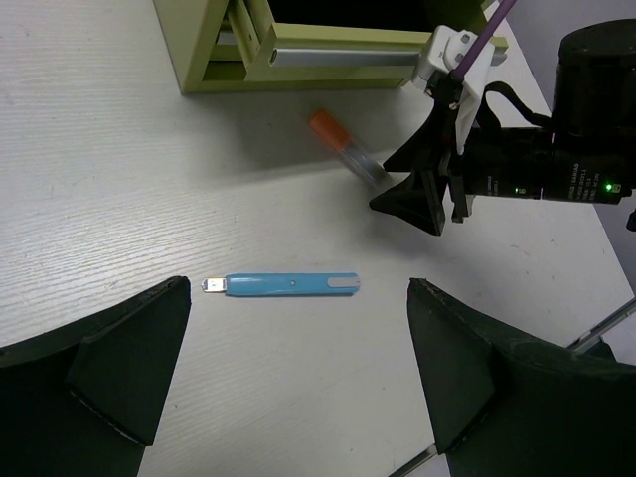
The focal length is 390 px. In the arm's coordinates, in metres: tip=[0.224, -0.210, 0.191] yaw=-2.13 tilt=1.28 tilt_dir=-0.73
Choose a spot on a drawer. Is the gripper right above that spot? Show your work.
Drawer: at (290, 40)
Where the gripper would land: (194, 334)
Offset right in the picture: about 0.009 m
Offset up in the picture: about 0.159 m
Picture right, in the arm's axes = (cos(yaw), sin(yaw)) = (cos(-2.13), sin(-2.13)) = (-0.531, -0.848)
Picture up, in the arm's axes = (-sin(yaw), cos(yaw)) = (0.848, -0.531)
Move = offset right * picture right + offset up * picture up = 0.009 * (-0.531, -0.848) + 0.159 * (0.848, -0.531) = (0.130, -0.092) m
New position = tip + move = (0.224, -0.210) + (0.130, -0.092) = (0.354, -0.302) m
Length of the move = sqrt(0.130^2 + (-0.092)^2) = 0.159 m
Lined up (within 0.02 m)? 0.159 >= 0.02, so no
